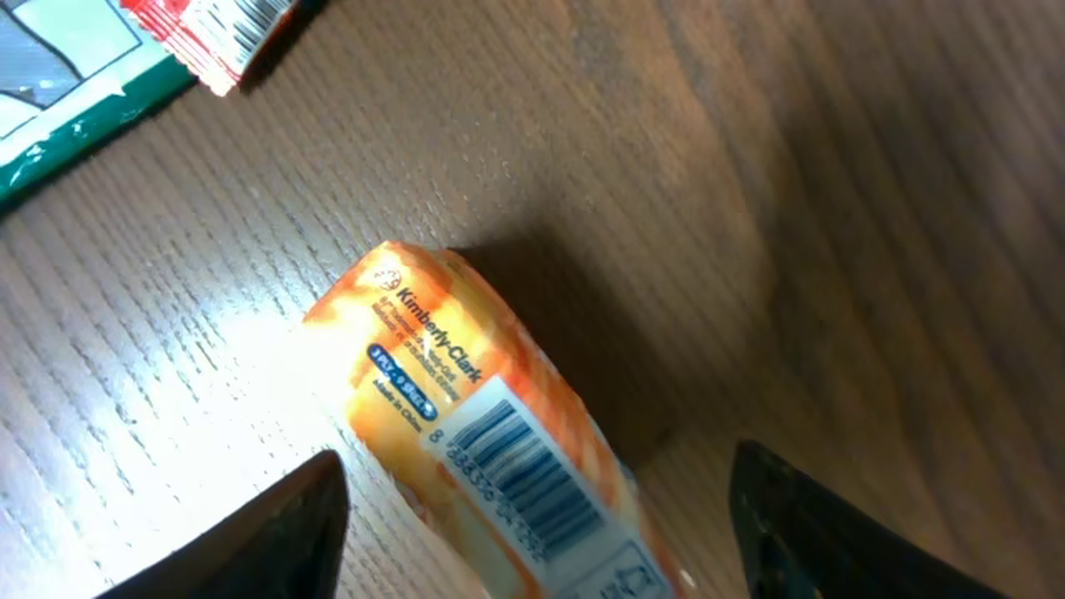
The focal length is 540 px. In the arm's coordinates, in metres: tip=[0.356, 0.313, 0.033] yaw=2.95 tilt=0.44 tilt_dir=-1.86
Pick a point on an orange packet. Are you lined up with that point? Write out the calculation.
Orange packet: at (463, 410)
Spot straight below the gripper: (526, 495)
Gap right in the picture ~ -0.010 m
Gap up in the picture ~ 0.018 m
Picture right, in the arm's axes = (cos(yaw), sin(yaw)) = (cos(2.95), sin(2.95)) = (-0.982, 0.190)
Picture up, in the arm's axes = (-sin(yaw), cos(yaw)) = (-0.190, -0.982)
Move = gap right * picture right + gap up * picture up = -0.010 * (-0.982, 0.190) + 0.018 * (-0.190, -0.982) = (0.006, -0.020) m
Target = tip + move = (0.356, 0.313) + (0.006, -0.020) = (0.362, 0.293) m
Length of the move = sqrt(0.006**2 + (-0.020)**2) = 0.021 m
Lined up (within 0.02 m)? 0.021 >= 0.02, so no
